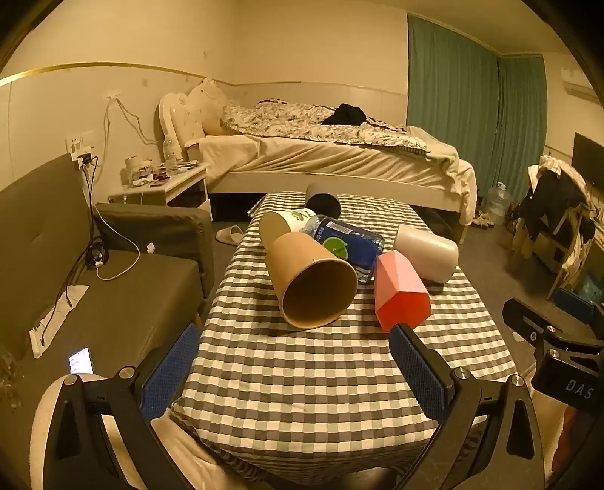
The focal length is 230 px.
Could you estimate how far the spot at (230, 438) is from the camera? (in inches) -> 5.6 inches or so.
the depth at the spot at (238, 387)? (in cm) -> 18.5 centimeters or so.
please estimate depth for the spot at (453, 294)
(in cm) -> I'd estimate 28.5 centimeters.
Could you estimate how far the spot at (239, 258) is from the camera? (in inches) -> Maybe 13.8 inches.
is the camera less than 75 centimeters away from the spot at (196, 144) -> No.
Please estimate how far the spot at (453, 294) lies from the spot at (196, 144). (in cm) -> Just about 149.1 centimeters.
